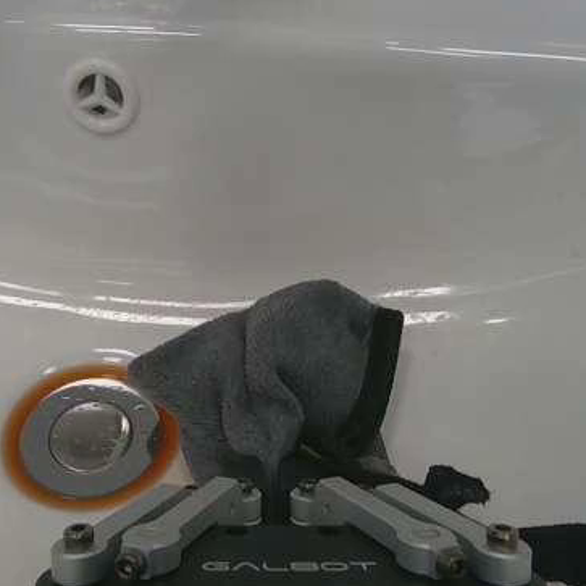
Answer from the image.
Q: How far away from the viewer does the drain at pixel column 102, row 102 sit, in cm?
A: It's about 24.9 cm away.
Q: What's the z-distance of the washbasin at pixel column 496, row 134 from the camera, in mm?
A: Maybe 239 mm.
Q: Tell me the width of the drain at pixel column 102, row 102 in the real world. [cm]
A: roughly 2.9 cm
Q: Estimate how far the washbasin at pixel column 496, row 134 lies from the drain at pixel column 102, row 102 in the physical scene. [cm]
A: Estimated: 15.4 cm.
